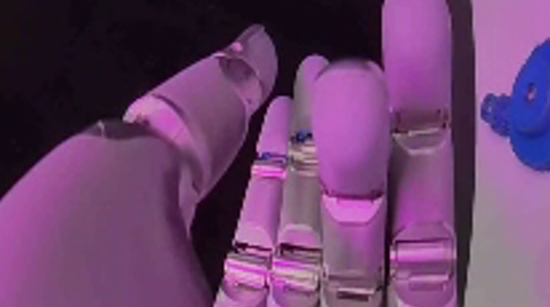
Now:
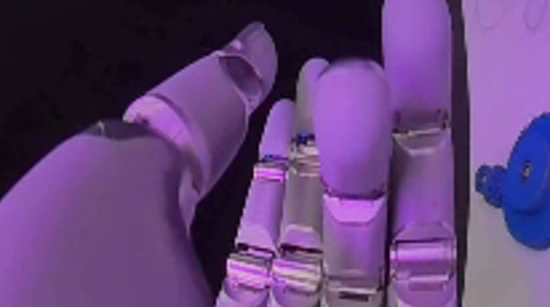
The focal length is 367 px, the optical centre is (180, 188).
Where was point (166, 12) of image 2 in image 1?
out of view
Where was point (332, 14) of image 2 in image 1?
out of view
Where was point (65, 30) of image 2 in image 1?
out of view
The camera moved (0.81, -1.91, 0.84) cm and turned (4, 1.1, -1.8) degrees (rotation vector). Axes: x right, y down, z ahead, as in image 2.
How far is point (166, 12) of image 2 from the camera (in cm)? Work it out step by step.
In image 1: out of view, so can't triangulate
Depth by eye ≈ 72.6 cm
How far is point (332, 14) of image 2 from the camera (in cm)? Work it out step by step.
In image 1: out of view, so can't triangulate
Depth by eye ≈ 67.5 cm
